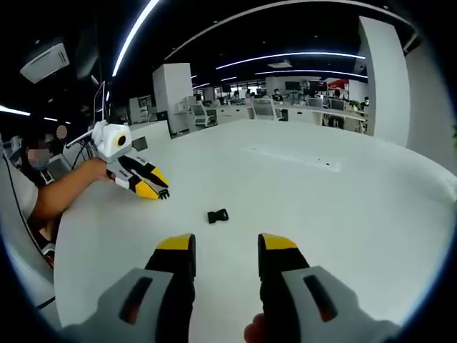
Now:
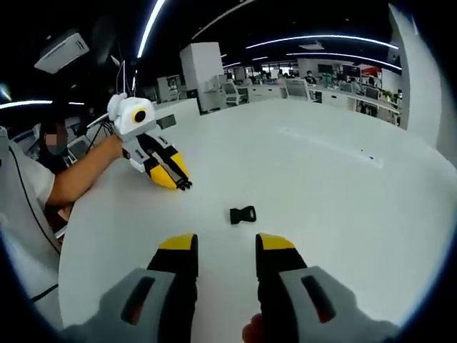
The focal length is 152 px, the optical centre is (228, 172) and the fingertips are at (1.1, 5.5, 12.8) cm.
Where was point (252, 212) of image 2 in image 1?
[225, 213]
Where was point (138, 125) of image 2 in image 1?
[120, 148]
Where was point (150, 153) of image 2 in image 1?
[132, 171]
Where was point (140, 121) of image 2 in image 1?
[121, 144]
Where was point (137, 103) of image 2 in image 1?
[119, 130]
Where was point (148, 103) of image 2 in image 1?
[127, 129]
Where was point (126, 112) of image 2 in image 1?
[110, 137]
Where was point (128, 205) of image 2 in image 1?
[113, 217]
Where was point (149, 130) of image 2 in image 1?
[128, 152]
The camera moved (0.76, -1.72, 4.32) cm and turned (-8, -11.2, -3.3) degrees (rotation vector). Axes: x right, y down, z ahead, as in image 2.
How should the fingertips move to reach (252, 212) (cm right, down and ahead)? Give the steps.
Match in image 1: (225, 213)
Lens distortion: small
Without the rotation = (225, 213) rotated by (8, 11.2, 3.3) degrees = (253, 192)
Disparity in y = 192 - 212 = -20 px
Pixels from centre = 192 - 172 = 20 px
Depth = (focal length * move down - pixels from centre * move ahead) / disparity = (152 * (-1.72) - 20 * 4.32) / (-20) = (-261.44 - 86.4) / (-20) = -347.84 / (-20) = 17.4 cm
Right of the camera: about 2.9 cm
Down from the camera: about 4.7 cm
Offset = (right, down, depth) - fingertips = (2.9, 4.7, 17.4) - (1.1, 5.5, 12.8) = (1.8, -0.8, 4.6) cm
Between the fingers? no
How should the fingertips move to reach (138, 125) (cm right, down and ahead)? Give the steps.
Match in image 1: (120, 148)
Lens distortion: too large to triangulate
Depth by eye: about 22.2 cm
Right of the camera: about -15.6 cm
Down from the camera: about -8.3 cm
Offset = (right, down, depth) - fingertips = (-15.6, -8.3, 22.2) - (1.1, 5.5, 12.8) = (-16.7, -13.8, 9.4) cm
Between the fingers? no
